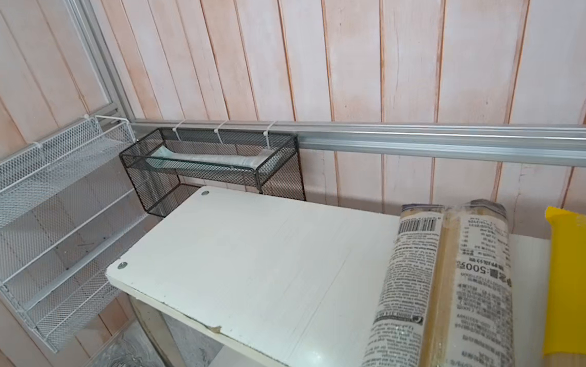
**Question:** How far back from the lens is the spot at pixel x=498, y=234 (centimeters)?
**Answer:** The spot at pixel x=498, y=234 sits about 30.8 centimeters away.

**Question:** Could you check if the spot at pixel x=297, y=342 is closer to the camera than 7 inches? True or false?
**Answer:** false

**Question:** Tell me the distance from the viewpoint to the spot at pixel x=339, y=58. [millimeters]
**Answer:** 517 millimeters.

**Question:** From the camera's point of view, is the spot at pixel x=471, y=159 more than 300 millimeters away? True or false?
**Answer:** true

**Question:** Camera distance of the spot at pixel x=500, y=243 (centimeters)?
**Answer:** Roughly 30.1 centimeters.

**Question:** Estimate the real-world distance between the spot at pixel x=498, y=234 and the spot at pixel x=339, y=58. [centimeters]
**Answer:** About 30.9 centimeters, straight-line.

